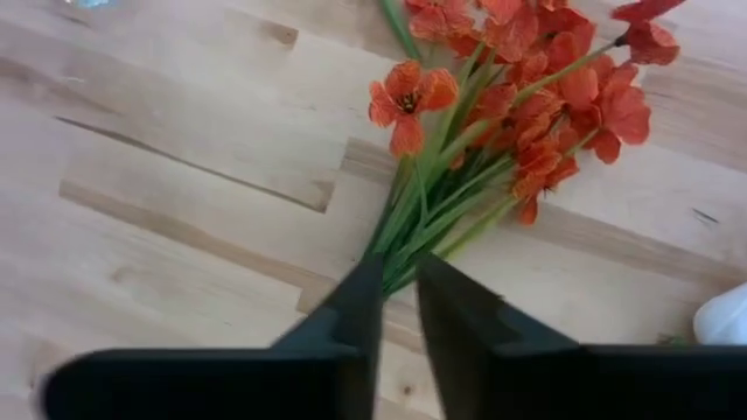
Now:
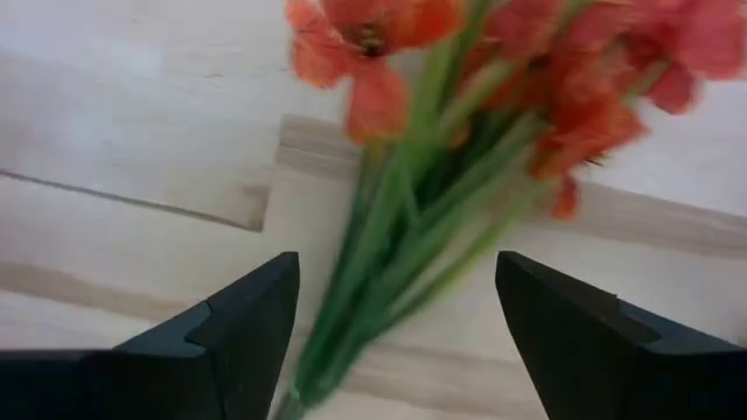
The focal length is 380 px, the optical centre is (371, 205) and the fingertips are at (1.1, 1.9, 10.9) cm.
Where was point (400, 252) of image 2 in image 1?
[413, 235]
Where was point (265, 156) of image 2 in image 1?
[334, 163]
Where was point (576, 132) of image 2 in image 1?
[531, 167]
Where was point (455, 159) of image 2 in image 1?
[456, 177]
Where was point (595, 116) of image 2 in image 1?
[543, 158]
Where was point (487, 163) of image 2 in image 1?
[475, 182]
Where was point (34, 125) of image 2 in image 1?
[193, 128]
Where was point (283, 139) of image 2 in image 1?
[347, 153]
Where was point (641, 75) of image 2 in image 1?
[583, 135]
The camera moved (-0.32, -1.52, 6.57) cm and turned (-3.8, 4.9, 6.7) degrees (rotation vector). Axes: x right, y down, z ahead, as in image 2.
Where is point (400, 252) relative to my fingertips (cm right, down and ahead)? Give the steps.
In image 1: (413, 235)
Lens distortion: small
Without the rotation = (413, 235) rotated by (3.8, -4.9, -6.7) degrees = (382, 207)
Parallax in y = 207 - 252 = -45 px
Pixels from centre = 207 - 205 = 2 px
Depth = (focal length * move down - pixels from centre * move ahead) / parallax = (380 * (-1.52) - 2 * 6.57) / (-45) = (-577.6 - 13.14) / (-45) = -590.74 / (-45) = 13.1 cm
Right of the camera = (x - centre x) * depth / focal length = (400 - 371) * 13.1 / 380 = 1.0 cm
Down from the camera = (y - centre y) * depth / focal length = (252 - 205) * 13.1 / 380 = 1.6 cm
Offset = (right, down, depth) - fingertips = (1.0, 1.6, 13.1) - (1.1, 1.9, 10.9) = (-0.1, -0.3, 2.2) cm
If I closed now, would that point be between the fingertips? no
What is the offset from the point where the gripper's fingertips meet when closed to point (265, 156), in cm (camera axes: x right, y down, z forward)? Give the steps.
In image 1: (334, 163)
Lens distortion: small
Without the rotation = (334, 163) rotated by (3.8, -4.9, -6.7) degrees = (294, 143)
Parallax in x = 294 - 265 = 29 px
Pixels from centre = 294 - 371 = -77 px
Depth = (focal length * move right - pixels from centre * move ahead) / parallax = (380 * (-0.32) - (-77) * 6.57) / 29 = (-121.6 - (-505.89)) / 29 = 384.29 / 29 = 13.3 cm
Right of the camera = (x - centre x) * depth / focal length = (265 - 371) * 13.3 / 380 = -3.7 cm
Down from the camera = (y - centre y) * depth / focal length = (156 - 205) * 13.3 / 380 = -1.7 cm
Offset = (right, down, depth) - fingertips = (-3.7, -1.7, 13.3) - (1.1, 1.9, 10.9) = (-4.8, -3.6, 2.4) cm
If I closed now, would that point be between the fingertips? no
